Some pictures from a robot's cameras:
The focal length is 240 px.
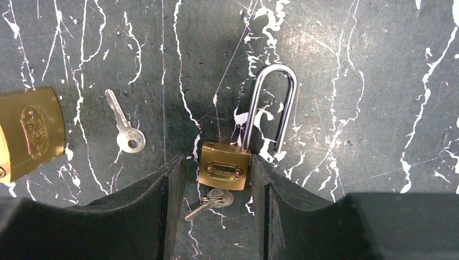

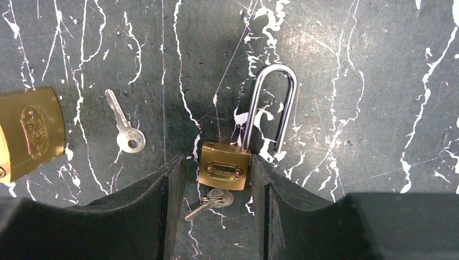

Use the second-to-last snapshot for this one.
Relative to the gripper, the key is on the left.
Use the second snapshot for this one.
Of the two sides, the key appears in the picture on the left.
